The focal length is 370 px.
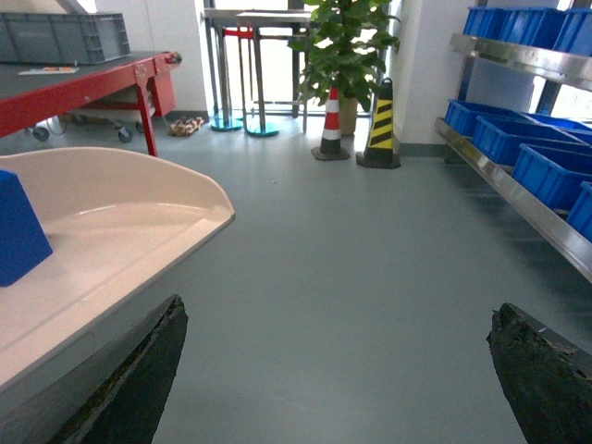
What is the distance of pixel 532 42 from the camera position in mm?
1668

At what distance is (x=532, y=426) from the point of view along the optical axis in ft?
0.264

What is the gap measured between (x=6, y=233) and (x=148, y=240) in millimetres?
88

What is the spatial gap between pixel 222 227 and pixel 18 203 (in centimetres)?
13.7

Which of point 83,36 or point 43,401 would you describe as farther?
point 83,36

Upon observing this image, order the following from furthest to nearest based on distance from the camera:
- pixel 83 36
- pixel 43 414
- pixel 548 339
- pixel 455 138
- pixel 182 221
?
pixel 455 138 > pixel 83 36 > pixel 182 221 > pixel 548 339 > pixel 43 414

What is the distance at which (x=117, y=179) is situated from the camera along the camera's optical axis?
320 millimetres

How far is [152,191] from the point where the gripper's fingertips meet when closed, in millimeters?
268

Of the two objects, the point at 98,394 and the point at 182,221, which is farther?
the point at 182,221

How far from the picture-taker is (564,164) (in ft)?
5.806

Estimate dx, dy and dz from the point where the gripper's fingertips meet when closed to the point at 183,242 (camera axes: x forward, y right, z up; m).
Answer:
(0.170, -0.097, 0.013)

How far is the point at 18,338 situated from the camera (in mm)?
211

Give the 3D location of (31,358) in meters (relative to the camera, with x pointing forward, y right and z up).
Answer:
(0.191, -0.142, -0.068)

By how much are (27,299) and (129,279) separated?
0.216ft

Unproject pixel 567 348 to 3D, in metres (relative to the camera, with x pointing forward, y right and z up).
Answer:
(0.079, 0.057, -0.026)

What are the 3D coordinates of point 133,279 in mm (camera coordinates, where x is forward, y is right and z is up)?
(242, -111, -33)

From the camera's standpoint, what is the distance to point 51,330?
20.5 centimetres

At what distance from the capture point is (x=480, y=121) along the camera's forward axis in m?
2.161

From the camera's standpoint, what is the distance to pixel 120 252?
0.910ft

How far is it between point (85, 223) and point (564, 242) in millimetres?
1609

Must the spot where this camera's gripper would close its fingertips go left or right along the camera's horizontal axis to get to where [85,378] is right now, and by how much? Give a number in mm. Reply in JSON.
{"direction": "left", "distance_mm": 49}

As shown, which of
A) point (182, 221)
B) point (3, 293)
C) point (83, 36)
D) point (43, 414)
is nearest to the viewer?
point (43, 414)

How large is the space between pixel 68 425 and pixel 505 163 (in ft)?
7.271

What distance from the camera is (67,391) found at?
6.5 cm

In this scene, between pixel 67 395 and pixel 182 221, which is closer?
pixel 67 395

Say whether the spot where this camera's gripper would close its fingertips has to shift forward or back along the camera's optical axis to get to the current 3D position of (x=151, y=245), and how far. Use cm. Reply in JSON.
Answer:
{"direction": "forward", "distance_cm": 18.1}
